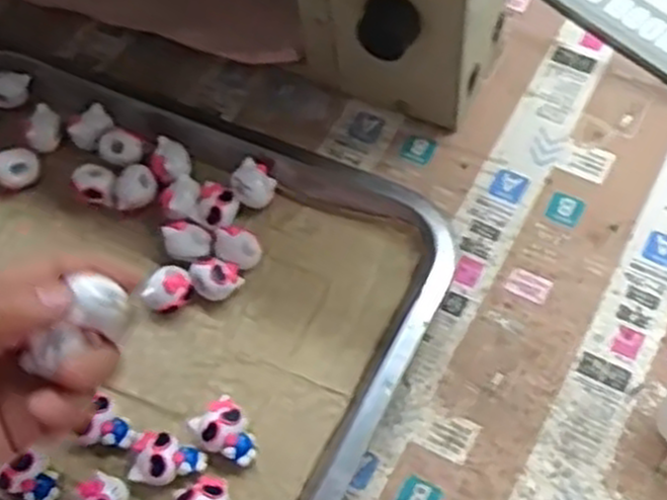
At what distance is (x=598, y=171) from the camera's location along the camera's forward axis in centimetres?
46.8

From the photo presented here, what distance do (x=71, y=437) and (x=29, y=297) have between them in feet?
0.43

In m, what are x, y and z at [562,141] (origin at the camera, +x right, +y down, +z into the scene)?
(0.137, -0.064, 0.480)

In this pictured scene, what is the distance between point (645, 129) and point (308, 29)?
0.21 meters

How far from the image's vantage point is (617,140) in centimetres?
47.7

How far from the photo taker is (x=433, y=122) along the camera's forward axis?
490 mm

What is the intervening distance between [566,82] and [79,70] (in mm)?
318

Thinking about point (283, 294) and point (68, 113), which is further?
point (68, 113)

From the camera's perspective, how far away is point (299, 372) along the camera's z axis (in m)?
0.42

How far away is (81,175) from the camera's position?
0.47m

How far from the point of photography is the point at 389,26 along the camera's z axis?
16.93 inches

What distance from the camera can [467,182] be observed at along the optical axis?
1.548 feet

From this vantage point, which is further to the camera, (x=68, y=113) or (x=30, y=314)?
(x=68, y=113)

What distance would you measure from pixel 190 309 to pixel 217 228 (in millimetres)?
47

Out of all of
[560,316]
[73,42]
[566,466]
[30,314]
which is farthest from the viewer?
[73,42]

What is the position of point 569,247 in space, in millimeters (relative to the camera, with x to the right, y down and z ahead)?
(133, -1, 446)

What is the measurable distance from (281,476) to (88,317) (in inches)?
5.32

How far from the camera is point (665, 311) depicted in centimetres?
42.3

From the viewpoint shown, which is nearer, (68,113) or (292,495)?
(292,495)

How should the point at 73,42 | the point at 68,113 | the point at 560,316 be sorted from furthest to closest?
the point at 73,42, the point at 68,113, the point at 560,316

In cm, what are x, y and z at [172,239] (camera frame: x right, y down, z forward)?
(-8.8, -0.5, 44.9)

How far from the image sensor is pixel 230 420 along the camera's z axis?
1.277 feet

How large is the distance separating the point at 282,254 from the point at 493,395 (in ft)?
0.46
